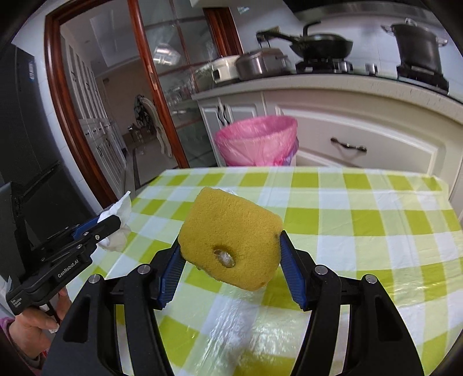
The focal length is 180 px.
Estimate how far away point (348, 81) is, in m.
0.313
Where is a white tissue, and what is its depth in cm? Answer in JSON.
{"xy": [116, 242], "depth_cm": 17.8}
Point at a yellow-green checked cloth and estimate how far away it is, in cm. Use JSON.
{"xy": [352, 230], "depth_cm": 22.0}
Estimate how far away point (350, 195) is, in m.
0.276
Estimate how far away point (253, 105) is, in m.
0.743
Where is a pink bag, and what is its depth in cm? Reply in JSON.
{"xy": [262, 140], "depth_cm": 40.9}
